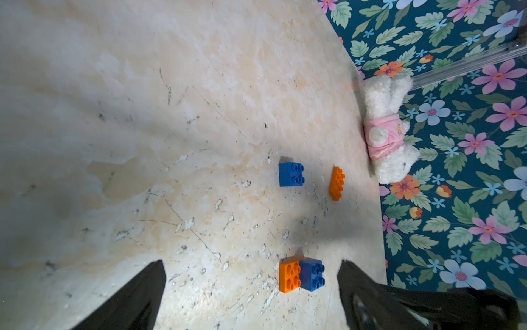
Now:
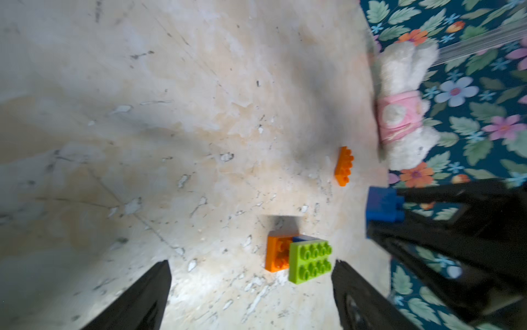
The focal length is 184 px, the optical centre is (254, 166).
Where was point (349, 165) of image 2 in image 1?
[341, 182]
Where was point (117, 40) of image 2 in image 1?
[179, 113]
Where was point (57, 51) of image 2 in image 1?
[149, 127]
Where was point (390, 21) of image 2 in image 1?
[370, 55]
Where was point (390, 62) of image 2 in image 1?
[372, 92]
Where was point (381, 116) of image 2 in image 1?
[368, 137]
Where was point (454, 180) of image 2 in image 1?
[438, 190]
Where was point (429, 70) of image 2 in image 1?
[408, 94]
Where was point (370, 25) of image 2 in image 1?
[353, 58]
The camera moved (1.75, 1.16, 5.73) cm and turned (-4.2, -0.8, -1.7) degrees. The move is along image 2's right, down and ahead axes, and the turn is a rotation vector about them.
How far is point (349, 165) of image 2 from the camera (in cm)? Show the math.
Match in image 1: (341, 182)
Lens distortion: small
Corrected for the turn = (341, 182) rotated by (4.2, 0.8, 1.7) degrees = (343, 171)
Disparity in x = 343 − 349 = -6 px, too small to triangulate
Depth ≈ 33.9 cm
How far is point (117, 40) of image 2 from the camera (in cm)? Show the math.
Match in image 1: (179, 113)
Lens distortion: small, but non-square pixels can throw off triangulation
Depth ≈ 11.3 cm
